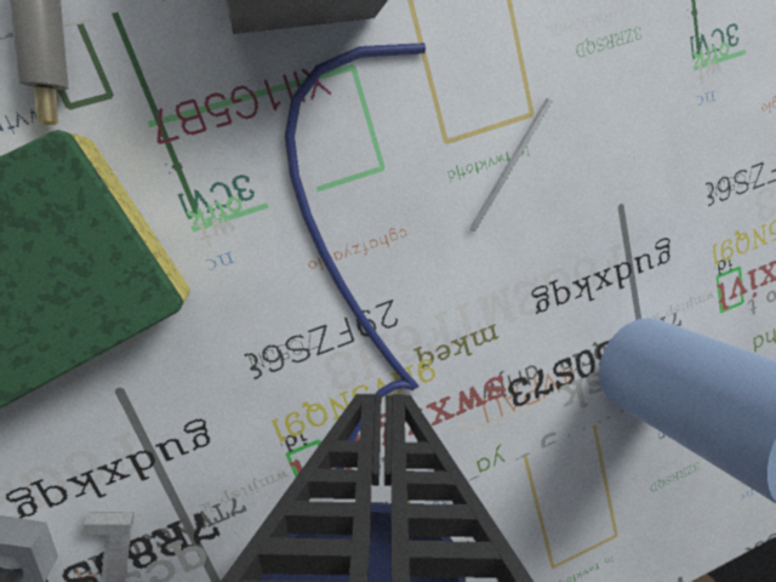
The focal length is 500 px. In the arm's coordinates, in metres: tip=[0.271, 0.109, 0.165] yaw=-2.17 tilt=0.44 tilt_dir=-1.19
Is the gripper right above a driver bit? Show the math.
Driver bit: pixel (511, 164)
Where the gripper would land: (337, 321)
Gap right in the picture: about 0.068 m
Gap up in the picture: about 0.061 m
Picture right, in the arm's axes = (cos(yaw), sin(yaw)) = (cos(-2.17), sin(-2.17)) = (-0.564, -0.826)
Picture up, in the arm's axes = (-sin(yaw), cos(yaw)) = (0.826, -0.564)
Move = gap right * picture right + gap up * picture up = 0.068 * (-0.564, -0.826) + 0.061 * (0.826, -0.564) = (0.012, -0.091) m
Goal = tip + move = (0.271, 0.109) + (0.012, -0.091) = (0.283, 0.018) m
Length of the move = sqrt(0.012^2 + (-0.091)^2) = 0.092 m
Lined up (within 0.02 m)? 0.092 >= 0.02, so no
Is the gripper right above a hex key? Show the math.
Hex key: pixel (114, 541)
Where the gripper would land: (337, 321)
Gap right in the picture: about -0.083 m
Gap up in the picture: about -0.076 m
Picture right, in the arm's axes = (cos(yaw), sin(yaw)) = (cos(-2.17), sin(-2.17)) = (-0.564, -0.826)
Picture up, in the arm's axes = (-sin(yaw), cos(yaw)) = (0.826, -0.564)
Move = gap right * picture right + gap up * picture up = -0.083 * (-0.564, -0.826) + (-0.076) * (0.826, -0.564) = (-0.016, 0.111) m
Goal = tip + move = (0.271, 0.109) + (-0.016, 0.111) = (0.255, 0.220) m
Length of the move = sqrt((-0.016)^2 + 0.111^2) = 0.112 m
Lined up (within 0.02 m)? 0.112 >= 0.02, so no
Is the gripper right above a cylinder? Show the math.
Cylinder: pixel (699, 395)
Where the gripper would land: (337, 321)
Gap right in the picture: about 0.124 m
Gap up in the picture: about -0.020 m
Picture right, in the arm's axes = (cos(yaw), sin(yaw)) = (cos(-2.17), sin(-2.17)) = (-0.564, -0.826)
Picture up, in the arm's axes = (-sin(yaw), cos(yaw)) = (0.826, -0.564)
Move = gap right * picture right + gap up * picture up = 0.124 * (-0.564, -0.826) + (-0.020) * (0.826, -0.564) = (-0.086, -0.091) m
Goal = tip + move = (0.271, 0.109) + (-0.086, -0.091) = (0.185, 0.018) m
Length of the move = sqrt((-0.086)^2 + (-0.091)^2) = 0.125 m
Lined up (within 0.02 m)? 0.125 >= 0.02, so no
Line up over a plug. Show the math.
Plug: pixel (40, 52)
Where the gripper would land: (337, 321)
Gap right in the picture: about -0.086 m
Gap up in the picture: about 0.088 m
Picture right, in the arm's axes = (cos(yaw), sin(yaw)) = (cos(-2.17), sin(-2.17)) = (-0.564, -0.826)
Picture up, in the arm's axes = (-sin(yaw), cos(yaw)) = (0.826, -0.564)
Move = gap right * picture right + gap up * picture up = -0.086 * (-0.564, -0.826) + 0.088 * (0.826, -0.564) = (0.121, 0.021) m
Goal = tip + move = (0.271, 0.109) + (0.121, 0.021) = (0.392, 0.130) m
Length of the move = sqrt(0.121^2 + 0.021^2) = 0.123 m
Already lined up (within 0.02 m)? 0.123 >= 0.02, so no
